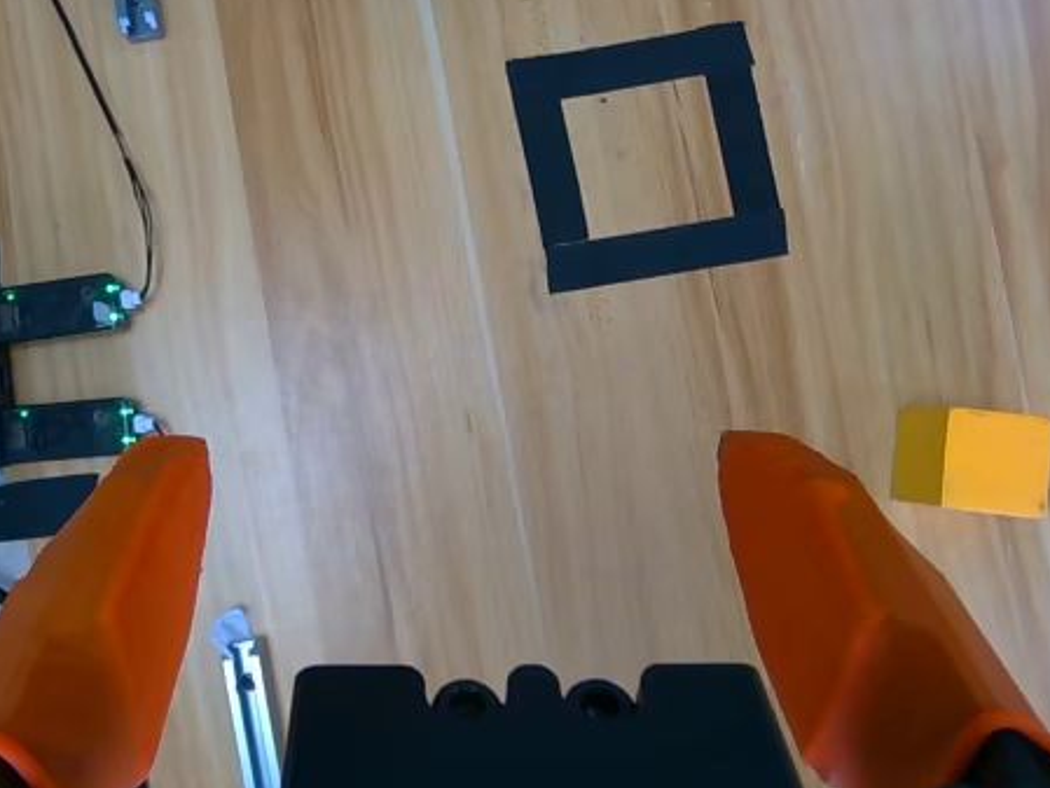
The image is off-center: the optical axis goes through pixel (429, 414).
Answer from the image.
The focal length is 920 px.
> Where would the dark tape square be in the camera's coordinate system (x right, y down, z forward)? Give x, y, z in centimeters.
9.2, -11.1, 38.7
